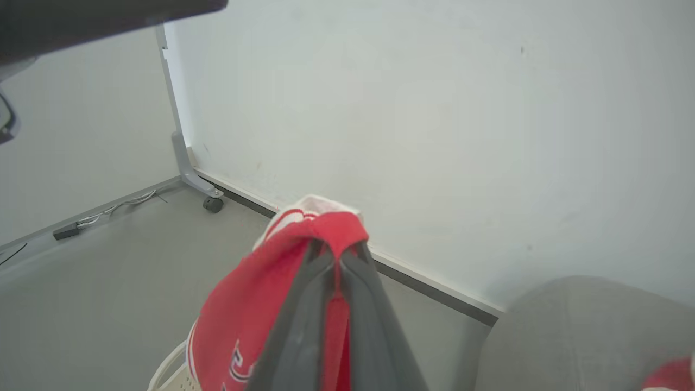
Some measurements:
Q1. Estimate how far from the lens pixel (484, 60) is. Reply in plain English.
A1. Roughly 42.4 cm from the viewpoint.

Q2. Estimate how far from the lens pixel (250, 100) is. Reply in plain English.
A2. About 72.9 cm.

Q3. Which lies at a shorter distance from the camera: pixel (585, 338) or pixel (590, 65)? Reply in plain English.
A3. The nearer one is pixel (585, 338).

Q4. Camera distance of pixel (439, 88)? Reply in plain English.
A4. Maybe 47.9 cm.

Q5. Camera distance of pixel (560, 304)? Reply in plain English.
A5. Roughly 34.6 cm.

Q6. Tell me how far into the scene pixel (500, 136) sits, measured from the camera. Reply in plain English.
A6. Its depth is about 46.1 cm.

Q7. Using depth, how far is pixel (250, 100) from pixel (484, 60)? Reply in plain English.
A7. About 58.8 cm apart.

